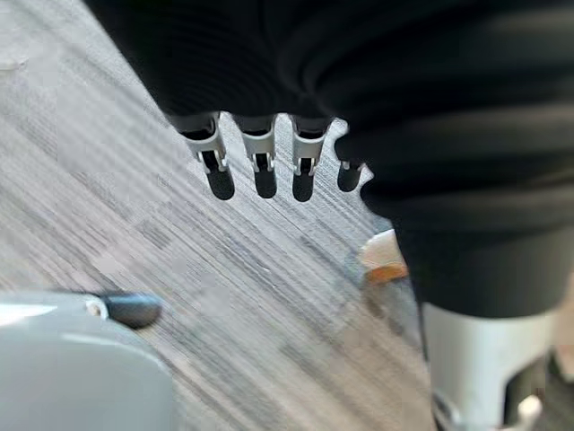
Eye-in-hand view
Q: How much more remote from the camera is point (65, 73) than point (439, 162)?
A) 547 mm
B) 790 mm
A: A
Q: How far does point (178, 370) lie from the point of view of this shot?
A) 337 mm
B) 666 mm
C) 239 mm
D) 474 mm
A: D
Q: the depth at point (61, 132)?
A) 300 mm
B) 559 mm
A: B
Q: Camera distance of point (160, 81)?
A) 118 mm
B) 80 mm
C) 55 mm
D) 173 mm
A: B
Q: closer one? point (440, 366) / point (257, 235)
A) point (440, 366)
B) point (257, 235)
A: A
